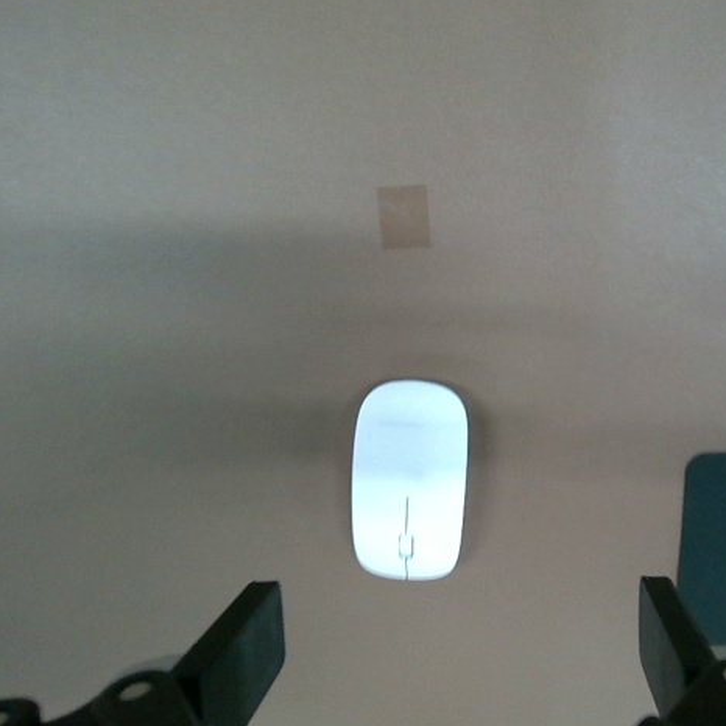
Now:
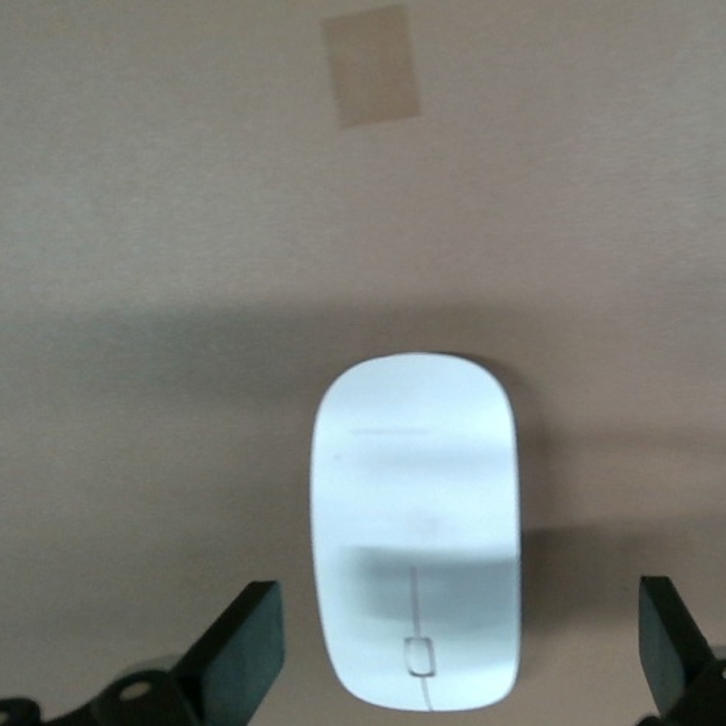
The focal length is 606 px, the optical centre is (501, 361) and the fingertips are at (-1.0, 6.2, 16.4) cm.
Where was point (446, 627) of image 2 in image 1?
[423, 528]
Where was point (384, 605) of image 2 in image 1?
[388, 514]
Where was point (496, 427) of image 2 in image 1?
[458, 428]
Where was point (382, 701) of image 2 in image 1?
[380, 573]
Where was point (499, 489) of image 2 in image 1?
[458, 460]
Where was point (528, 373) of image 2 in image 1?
[479, 395]
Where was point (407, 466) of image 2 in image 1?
[408, 442]
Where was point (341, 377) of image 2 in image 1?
[374, 391]
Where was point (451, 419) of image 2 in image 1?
[434, 420]
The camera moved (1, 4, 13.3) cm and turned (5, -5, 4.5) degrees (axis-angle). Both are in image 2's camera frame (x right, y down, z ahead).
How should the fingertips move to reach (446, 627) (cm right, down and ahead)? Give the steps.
Same point in image 1: (423, 528)
Lens distortion: small
Without the rotation = (423, 528) rotated by (-5, 5, -4.5) degrees = (491, 589)
Disparity in x = 491 - 446 = 45 px
Pixels from centre = 491 - 501 = -10 px
Depth = (focal length · move right - pixels from centre · move ahead) / disparity = (606 · 1 - (-10) · 13.3) / 45 = (606 - (-133)) / 45 = 739 / 45 = 16.4 cm
Right of the camera = (x - centre x) · depth / focal length = (446 - 501) · 16.4 / 606 = -1.5 cm
Down from the camera = (y - centre y) · depth / focal length = (627 - 361) · 16.4 / 606 = 7.2 cm
From the fingertips = (right, down, depth) - fingertips = (-1.5, 7.2, 16.4) - (-1.0, 6.2, 16.4) = (-0.5, 1.0, 0.0) cm
Would closing now pinch that exact spot? yes
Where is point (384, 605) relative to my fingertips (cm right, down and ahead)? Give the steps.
Same point in image 1: (388, 514)
Lens distortion: small
Without the rotation = (388, 514) rotated by (-5, 5, -4.5) degrees = (454, 576)
Disparity in x = 454 - 384 = 70 px
Pixels from centre = 454 - 501 = -47 px
Depth = (focal length · move right - pixels from centre · move ahead) / disparity = (606 · 1 - (-47) · 13.3) / 70 = (606 - (-625.1)) / 70 = 1231.1 / 70 = 17.6 cm
Right of the camera = (x - centre x) · depth / focal length = (384 - 501) · 17.6 / 606 = -3.4 cm
Down from the camera = (y - centre y) · depth / focal length = (605 - 361) · 17.6 / 606 = 7.1 cm
From the fingertips = (right, down, depth) - fingertips = (-3.4, 7.1, 17.6) - (-1.0, 6.2, 16.4) = (-2.4, 0.9, 1.2) cm
Would closing now pinch that exact spot? maybe
